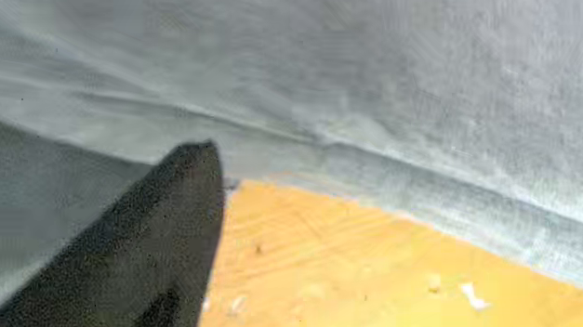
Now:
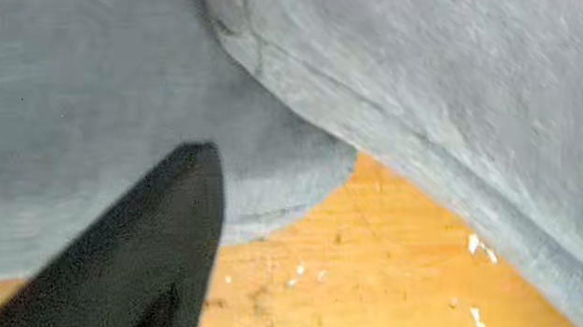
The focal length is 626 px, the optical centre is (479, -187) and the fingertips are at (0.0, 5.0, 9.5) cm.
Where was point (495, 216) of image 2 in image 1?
[456, 212]
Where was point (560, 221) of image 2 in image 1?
[560, 191]
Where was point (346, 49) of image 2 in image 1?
[134, 57]
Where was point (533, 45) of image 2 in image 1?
out of view
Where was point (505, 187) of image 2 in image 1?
[464, 171]
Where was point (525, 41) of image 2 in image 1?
out of view
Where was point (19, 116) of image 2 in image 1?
out of view
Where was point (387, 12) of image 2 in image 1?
out of view
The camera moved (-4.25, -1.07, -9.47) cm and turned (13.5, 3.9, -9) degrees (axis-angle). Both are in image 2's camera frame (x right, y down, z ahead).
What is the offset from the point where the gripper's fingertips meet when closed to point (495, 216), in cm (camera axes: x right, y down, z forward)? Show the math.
In image 1: (456, 212)
Lens distortion: small
Corrected for the turn = (456, 212) rotated by (-13.5, -3.9, 9) degrees = (314, 451)
Parallax in y = 451 - 216 = 235 px
Pixels from centre = 451 - (-187) = 638 px
Depth = (focal length * move down - pixels from centre * move ahead) / parallax = (626 * (-1.07) - 638 * (-9.47)) / 235 = (-669.82 - (-6041.86)) / 235 = 5372.04 / 235 = 22.9 cm
Right of the camera: about 0.6 cm
Down from the camera: about 13.8 cm
Offset = (right, down, depth) - fingertips = (0.6, 13.8, 22.9) - (0.0, 5.0, 9.5) = (0.6, 8.8, 13.4) cm
Between the fingers? no
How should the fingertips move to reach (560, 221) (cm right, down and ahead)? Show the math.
In image 1: (560, 191)
Lens distortion: small
Corrected for the turn = (560, 191) rotated by (-13.5, -3.9, 9) degrees = (444, 435)
Parallax in y = 435 - 221 = 214 px
Pixels from centre = 435 - (-187) = 622 px
Depth = (focal length * move down - pixels from centre * move ahead) / parallax = (626 * (-1.07) - 622 * (-9.47)) / 214 = (-669.82 - (-5890.34)) / 214 = 5220.52 / 214 = 24.4 cm
Right of the camera: about 3.1 cm
Down from the camera: about 14.9 cm
Offset = (right, down, depth) - fingertips = (3.1, 14.9, 24.4) - (0.0, 5.0, 9.5) = (3.1, 9.9, 14.9) cm
Between the fingers? no
